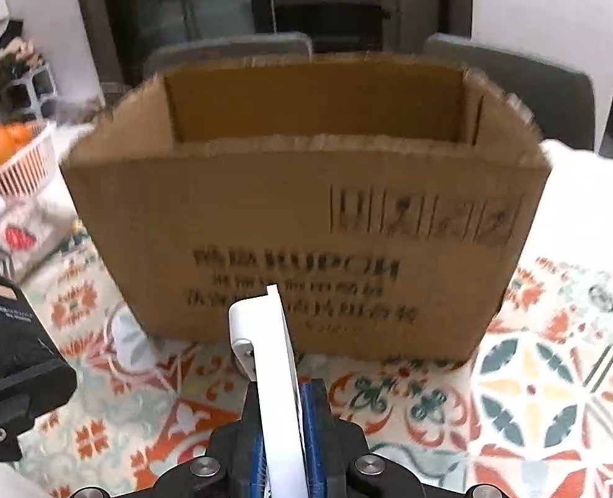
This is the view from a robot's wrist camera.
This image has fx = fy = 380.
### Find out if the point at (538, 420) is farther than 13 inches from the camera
no

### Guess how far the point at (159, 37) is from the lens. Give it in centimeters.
143.8

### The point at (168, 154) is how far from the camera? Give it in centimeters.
15.2

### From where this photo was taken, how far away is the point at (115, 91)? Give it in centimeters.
157.9

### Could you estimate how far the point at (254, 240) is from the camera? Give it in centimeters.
17.9

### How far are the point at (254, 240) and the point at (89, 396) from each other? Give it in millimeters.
171

